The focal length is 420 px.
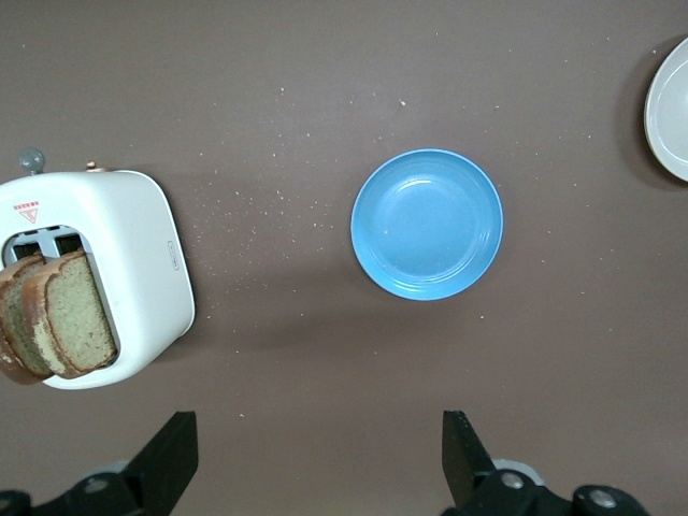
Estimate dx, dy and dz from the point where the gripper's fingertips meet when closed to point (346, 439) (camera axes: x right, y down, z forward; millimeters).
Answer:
(8, 205, 462)

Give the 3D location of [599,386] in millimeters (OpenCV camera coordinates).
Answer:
(375, 186, 616)

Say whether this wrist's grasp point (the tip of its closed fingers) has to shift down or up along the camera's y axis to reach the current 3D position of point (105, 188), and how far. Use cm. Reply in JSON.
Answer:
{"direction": "up", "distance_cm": 13.7}

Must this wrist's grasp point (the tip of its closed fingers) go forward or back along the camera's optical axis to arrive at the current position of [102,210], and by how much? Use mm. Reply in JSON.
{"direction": "forward", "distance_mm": 238}

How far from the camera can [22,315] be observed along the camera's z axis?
363 mm

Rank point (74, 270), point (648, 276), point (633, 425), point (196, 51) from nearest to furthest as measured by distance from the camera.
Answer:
point (74, 270), point (196, 51), point (648, 276), point (633, 425)

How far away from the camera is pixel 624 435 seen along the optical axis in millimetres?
633

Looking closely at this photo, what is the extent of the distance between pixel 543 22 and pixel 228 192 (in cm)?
45.5

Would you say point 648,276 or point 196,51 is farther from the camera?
point 648,276

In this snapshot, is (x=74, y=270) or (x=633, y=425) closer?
(x=74, y=270)

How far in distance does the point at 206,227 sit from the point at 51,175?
0.632ft

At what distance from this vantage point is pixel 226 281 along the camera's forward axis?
22.59 inches

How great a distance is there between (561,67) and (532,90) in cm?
4.6

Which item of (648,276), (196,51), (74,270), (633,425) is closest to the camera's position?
(74,270)

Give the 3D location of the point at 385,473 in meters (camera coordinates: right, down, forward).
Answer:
(0.058, 0.326, 0.639)

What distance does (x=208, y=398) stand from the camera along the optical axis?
0.608 m

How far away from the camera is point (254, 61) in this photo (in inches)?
20.42

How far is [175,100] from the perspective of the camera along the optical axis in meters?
0.526

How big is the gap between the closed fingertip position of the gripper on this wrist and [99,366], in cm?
32.9

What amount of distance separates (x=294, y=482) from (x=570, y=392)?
1.446 feet

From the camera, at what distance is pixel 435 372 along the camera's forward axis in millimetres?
607

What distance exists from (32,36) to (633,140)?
774 mm

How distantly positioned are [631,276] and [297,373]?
495 millimetres

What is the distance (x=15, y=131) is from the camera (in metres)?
0.529

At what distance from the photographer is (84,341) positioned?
0.383 m

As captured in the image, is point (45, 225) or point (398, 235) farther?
point (398, 235)

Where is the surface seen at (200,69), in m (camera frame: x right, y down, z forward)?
(-0.185, -0.242, 0.519)
